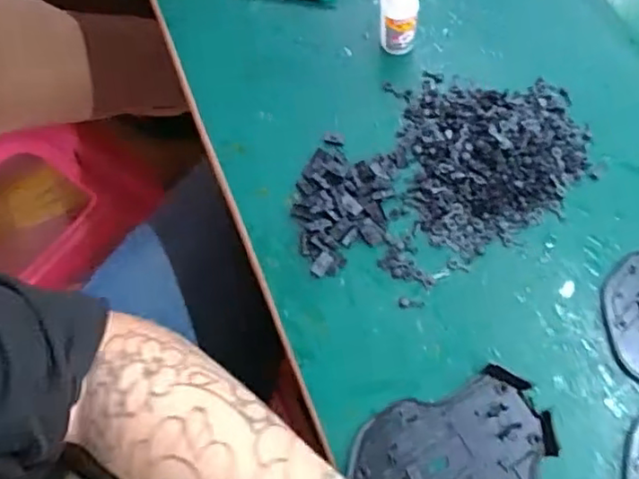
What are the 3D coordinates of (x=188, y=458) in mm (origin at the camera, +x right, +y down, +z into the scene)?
(-59, 100, 297)

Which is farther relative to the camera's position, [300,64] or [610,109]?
[300,64]

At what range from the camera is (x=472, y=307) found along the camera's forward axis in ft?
1.159

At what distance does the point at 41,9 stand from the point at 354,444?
2.114ft

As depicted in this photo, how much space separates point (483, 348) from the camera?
346 millimetres

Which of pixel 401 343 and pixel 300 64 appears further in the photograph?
pixel 300 64

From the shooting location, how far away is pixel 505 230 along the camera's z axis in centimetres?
36.1

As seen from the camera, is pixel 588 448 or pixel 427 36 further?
pixel 427 36

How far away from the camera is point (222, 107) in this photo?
0.414 metres

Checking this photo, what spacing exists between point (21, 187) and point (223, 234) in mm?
604

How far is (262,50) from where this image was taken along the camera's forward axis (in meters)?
0.427

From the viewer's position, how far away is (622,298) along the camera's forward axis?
344 mm

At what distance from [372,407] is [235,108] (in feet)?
0.703

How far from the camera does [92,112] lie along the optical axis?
737 mm

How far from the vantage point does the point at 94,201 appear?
3.357ft

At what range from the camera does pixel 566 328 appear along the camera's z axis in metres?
0.344

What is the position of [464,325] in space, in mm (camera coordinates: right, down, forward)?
(85, 49, 351)

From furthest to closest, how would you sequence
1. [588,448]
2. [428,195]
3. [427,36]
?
[427,36], [428,195], [588,448]

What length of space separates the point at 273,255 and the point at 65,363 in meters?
0.122

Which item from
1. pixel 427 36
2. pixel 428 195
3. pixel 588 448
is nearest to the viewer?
pixel 588 448

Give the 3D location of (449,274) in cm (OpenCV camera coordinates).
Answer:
(7.9, 2.0, 36.1)

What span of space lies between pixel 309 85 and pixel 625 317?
25.1 centimetres

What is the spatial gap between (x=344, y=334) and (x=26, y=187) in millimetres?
1010
